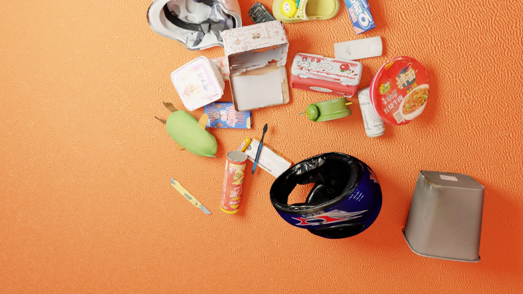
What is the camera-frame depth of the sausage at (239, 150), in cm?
127.7
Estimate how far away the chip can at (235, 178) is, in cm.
127.4
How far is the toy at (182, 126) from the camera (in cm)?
124.1
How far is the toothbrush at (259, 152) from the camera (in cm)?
123.3
